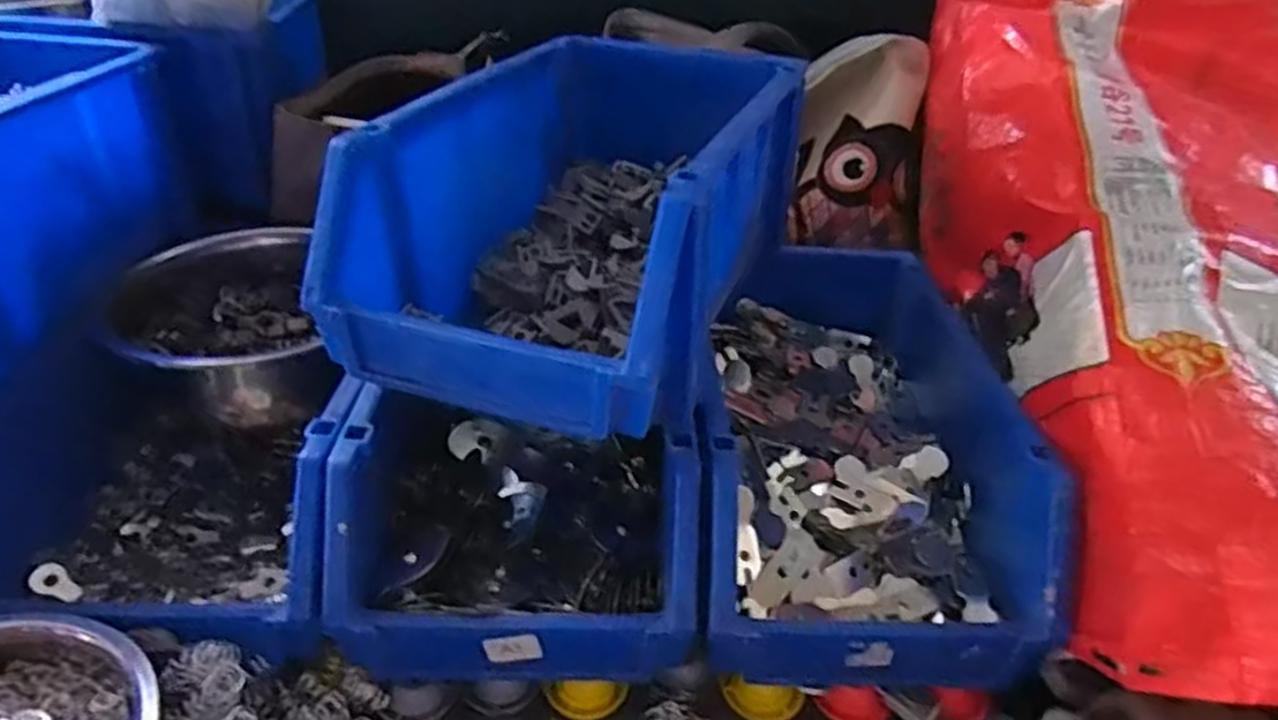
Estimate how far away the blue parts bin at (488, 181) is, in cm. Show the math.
Opposite edges: (319, 200), (783, 200)
True size ≈ 29.7 cm
Size in pixels = 783 − 319 = 464 px
Focal length ≈ 800 px
Distance from the camera = focal length × true size ÷ size in pixels = 800 × 29.7 ÷ 464 = 51.2 cm
